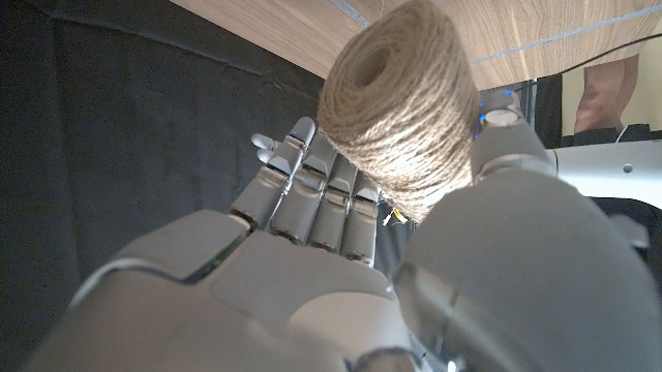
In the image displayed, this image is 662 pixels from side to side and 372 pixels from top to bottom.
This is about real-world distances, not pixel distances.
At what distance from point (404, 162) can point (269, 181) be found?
6.1 centimetres

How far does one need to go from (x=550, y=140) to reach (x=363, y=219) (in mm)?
2150

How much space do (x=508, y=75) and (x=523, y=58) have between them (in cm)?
10.3

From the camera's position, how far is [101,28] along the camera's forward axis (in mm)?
420

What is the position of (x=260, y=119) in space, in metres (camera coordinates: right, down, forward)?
(-0.201, -0.186, 0.618)

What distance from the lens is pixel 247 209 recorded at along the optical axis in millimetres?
91

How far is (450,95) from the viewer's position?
3.40 inches

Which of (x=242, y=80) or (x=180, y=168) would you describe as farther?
(x=242, y=80)

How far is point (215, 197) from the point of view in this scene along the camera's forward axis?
55.6cm

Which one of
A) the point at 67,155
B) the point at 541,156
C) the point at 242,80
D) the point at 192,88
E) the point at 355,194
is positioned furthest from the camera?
the point at 242,80

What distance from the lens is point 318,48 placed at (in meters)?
0.624

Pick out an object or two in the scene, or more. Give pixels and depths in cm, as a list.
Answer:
- spool (402, 103): 8.4 cm

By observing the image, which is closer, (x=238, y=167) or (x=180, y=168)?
(x=180, y=168)

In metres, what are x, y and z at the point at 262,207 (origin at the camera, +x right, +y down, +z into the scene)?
(-0.030, 0.005, 0.096)

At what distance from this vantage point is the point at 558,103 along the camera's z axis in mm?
1599

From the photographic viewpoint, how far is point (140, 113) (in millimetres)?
460

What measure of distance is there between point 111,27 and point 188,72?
0.424 ft

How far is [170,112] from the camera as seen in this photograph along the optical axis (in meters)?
0.491
